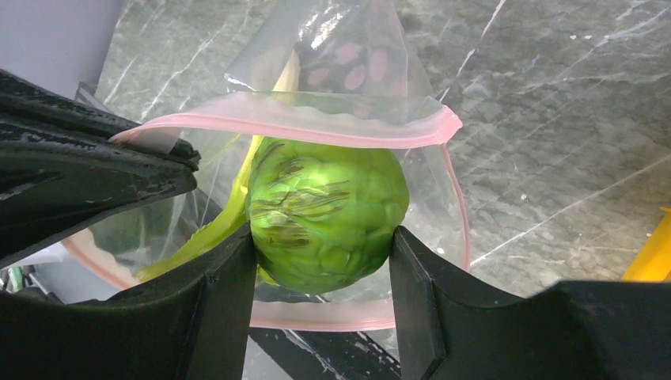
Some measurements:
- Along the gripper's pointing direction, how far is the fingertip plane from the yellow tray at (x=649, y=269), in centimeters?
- 2.8 cm
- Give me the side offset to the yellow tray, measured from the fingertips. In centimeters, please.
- right by 22.0 cm
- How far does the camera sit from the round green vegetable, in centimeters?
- 11.1 cm
